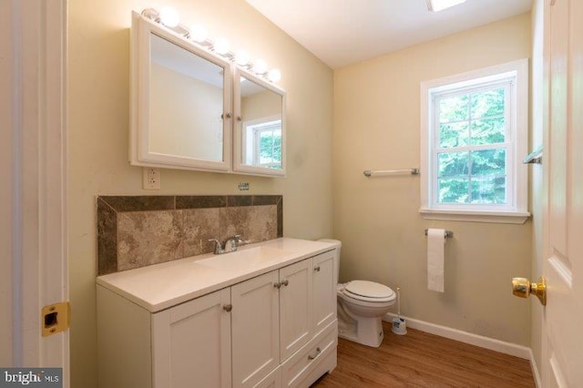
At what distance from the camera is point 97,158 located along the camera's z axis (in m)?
1.18

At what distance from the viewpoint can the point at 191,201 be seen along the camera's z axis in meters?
1.52

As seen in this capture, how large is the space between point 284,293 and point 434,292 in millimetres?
1579

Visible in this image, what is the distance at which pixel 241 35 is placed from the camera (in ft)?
6.08

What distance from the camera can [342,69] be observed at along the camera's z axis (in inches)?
111

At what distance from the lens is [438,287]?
218 centimetres

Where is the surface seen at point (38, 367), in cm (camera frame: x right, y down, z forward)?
(-46, 31, 48)

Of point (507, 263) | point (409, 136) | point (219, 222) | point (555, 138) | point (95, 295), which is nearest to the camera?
point (555, 138)

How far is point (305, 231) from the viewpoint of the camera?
96.3 inches

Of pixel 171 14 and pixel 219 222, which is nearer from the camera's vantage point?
pixel 171 14

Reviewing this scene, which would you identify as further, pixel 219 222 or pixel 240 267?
pixel 219 222

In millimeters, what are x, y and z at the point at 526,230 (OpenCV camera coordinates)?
(1736, 272, 1966)

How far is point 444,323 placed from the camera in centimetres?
227

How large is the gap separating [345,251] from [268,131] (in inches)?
59.9

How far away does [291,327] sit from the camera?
1476 mm

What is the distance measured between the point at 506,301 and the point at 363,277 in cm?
112

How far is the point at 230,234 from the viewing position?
1.74 metres

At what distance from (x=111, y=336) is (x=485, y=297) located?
2490 mm

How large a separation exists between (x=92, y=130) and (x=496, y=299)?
2.84 metres

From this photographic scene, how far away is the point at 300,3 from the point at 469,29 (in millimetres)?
1401

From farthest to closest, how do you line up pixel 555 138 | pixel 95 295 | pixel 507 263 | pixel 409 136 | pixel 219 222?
pixel 409 136, pixel 507 263, pixel 219 222, pixel 95 295, pixel 555 138

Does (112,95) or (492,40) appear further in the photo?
(492,40)

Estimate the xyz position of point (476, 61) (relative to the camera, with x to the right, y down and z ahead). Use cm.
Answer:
(149, -106, 214)
